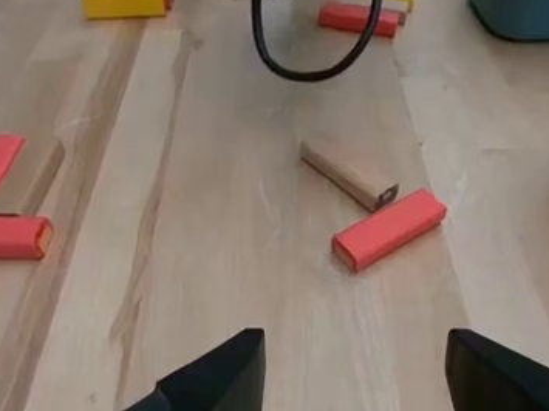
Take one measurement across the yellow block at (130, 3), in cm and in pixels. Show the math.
Real size: about 7.6 cm
Endpoints: (82, 3), (163, 3)
Size in the image = 163 - 82 = 81 px
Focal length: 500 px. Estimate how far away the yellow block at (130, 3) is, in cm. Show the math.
Depth = focal length * real size / size in the image = 500 * 7.6 / 81 = 46.9 cm
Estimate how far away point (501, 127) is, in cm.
39.6
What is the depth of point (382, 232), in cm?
30.4
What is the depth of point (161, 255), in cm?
30.3
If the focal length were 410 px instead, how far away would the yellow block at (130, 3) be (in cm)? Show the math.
Depth = focal length * real size / size in the image = 410 * 7.6 / 81 = 38.5 cm
